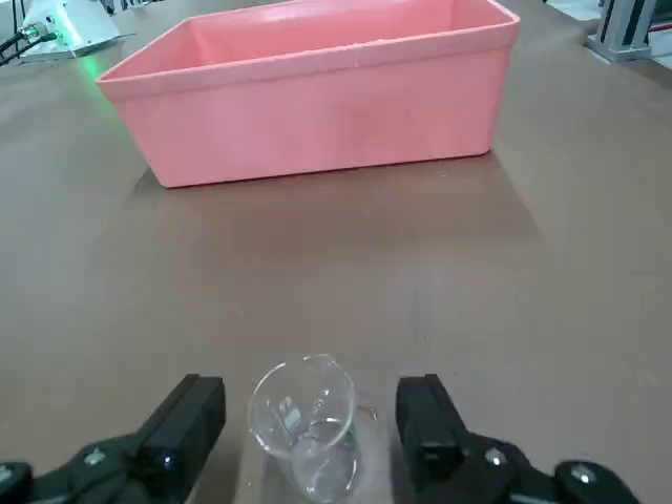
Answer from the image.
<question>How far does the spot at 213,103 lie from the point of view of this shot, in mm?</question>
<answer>315 millimeters</answer>
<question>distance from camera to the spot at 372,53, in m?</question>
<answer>0.287 meters</answer>
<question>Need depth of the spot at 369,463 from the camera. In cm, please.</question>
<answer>17.1 centimeters</answer>
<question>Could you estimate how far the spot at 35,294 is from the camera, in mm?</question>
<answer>286 millimeters</answer>
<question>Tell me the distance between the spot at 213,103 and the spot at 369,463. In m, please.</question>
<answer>0.275 meters</answer>
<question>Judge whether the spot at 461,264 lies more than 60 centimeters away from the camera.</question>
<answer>no</answer>
